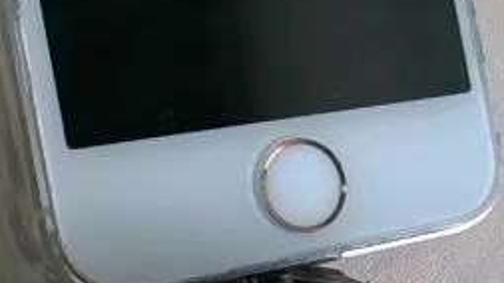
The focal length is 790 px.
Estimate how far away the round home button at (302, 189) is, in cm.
9.4
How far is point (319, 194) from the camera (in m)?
0.091
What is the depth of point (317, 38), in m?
0.093
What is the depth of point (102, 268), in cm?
8.1
